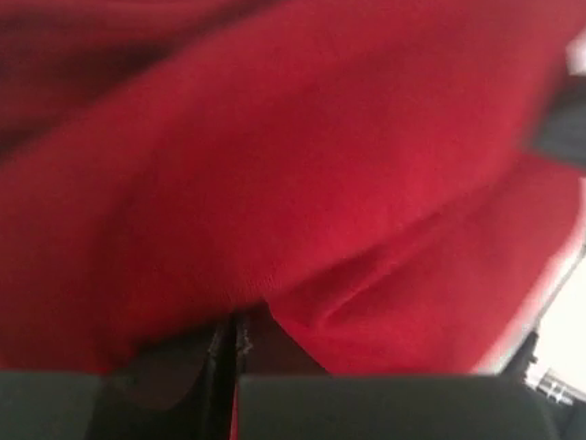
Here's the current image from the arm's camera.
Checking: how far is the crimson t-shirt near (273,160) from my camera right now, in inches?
4.7 in

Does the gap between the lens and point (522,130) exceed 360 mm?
no

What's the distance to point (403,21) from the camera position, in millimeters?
136 mm

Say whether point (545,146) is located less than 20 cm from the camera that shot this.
yes

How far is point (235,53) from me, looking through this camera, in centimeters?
11.5 cm

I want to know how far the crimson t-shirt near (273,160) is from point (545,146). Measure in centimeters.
8.8 cm

